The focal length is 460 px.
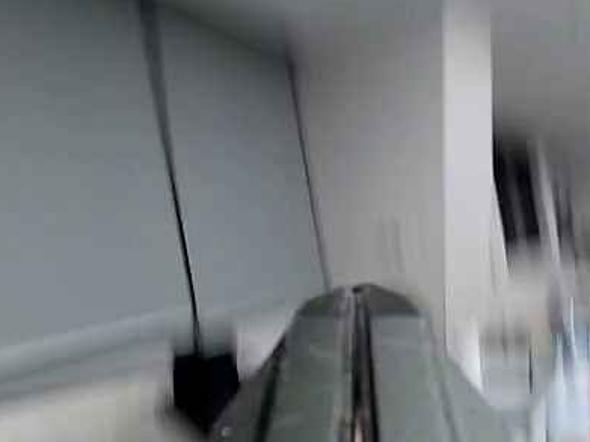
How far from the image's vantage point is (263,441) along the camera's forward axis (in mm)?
58

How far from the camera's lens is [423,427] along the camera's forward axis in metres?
0.056

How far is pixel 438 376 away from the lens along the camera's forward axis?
0.062 m

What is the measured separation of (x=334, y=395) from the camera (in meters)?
0.060
